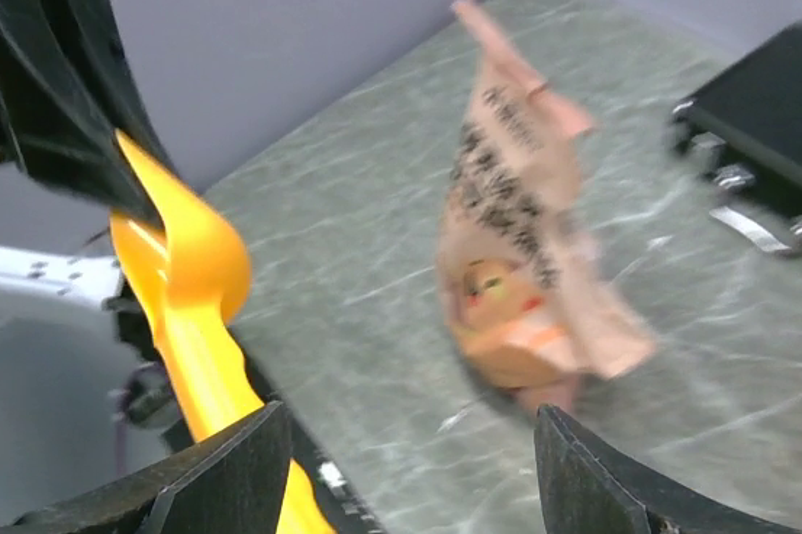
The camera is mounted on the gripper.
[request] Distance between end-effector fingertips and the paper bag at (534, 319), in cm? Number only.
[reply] 35.3
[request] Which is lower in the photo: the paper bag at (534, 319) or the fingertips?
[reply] the fingertips
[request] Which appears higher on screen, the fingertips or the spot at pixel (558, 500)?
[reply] the fingertips
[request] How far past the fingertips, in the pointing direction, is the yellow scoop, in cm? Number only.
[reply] 8.2
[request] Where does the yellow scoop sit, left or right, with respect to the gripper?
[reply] left
